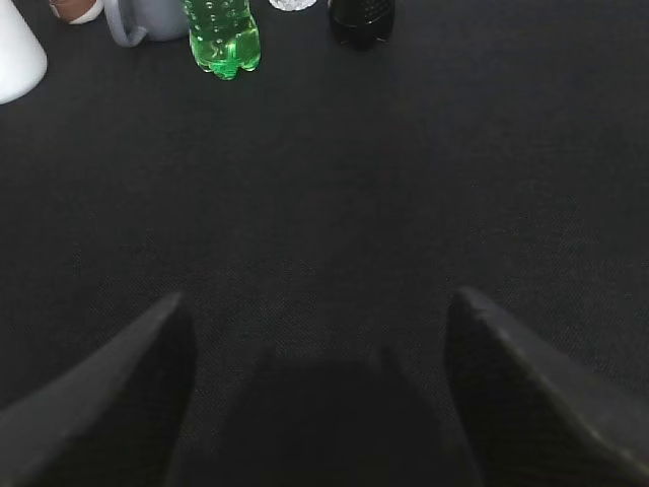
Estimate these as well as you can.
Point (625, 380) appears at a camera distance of 9.6 inches.
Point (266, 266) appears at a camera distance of 11.8 inches.
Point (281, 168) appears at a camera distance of 13.6 inches.
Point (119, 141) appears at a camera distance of 14.8 inches.
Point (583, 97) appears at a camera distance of 14.1 inches.
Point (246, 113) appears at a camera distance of 15.1 inches.
